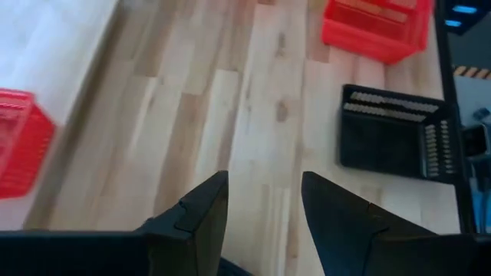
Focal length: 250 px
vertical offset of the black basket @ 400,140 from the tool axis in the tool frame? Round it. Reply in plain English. The up/down offset of the black basket @ 400,140 from the tool axis, in the gripper's own frame, is 0.07 meters down.
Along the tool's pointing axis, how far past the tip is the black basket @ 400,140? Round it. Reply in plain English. The along-axis distance from the fingertips to the black basket @ 400,140 works out to 0.25 meters.
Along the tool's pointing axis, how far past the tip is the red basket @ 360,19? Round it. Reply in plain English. The along-axis distance from the fingertips to the red basket @ 360,19 works out to 0.38 meters.
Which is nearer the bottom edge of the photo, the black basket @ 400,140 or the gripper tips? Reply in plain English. The gripper tips are closer to the bottom edge than the black basket @ 400,140.
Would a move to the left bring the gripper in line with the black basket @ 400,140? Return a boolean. false
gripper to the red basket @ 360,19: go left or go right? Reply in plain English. In the photo, the red basket @ 360,19 is found to the right of the gripper.
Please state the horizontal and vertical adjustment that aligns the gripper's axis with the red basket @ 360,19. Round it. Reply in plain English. The in-plane displacement from the gripper axis to the red basket @ 360,19 amounts to 0.19 meters right and 0.11 meters up.
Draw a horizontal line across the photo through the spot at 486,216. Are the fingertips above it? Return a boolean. True.
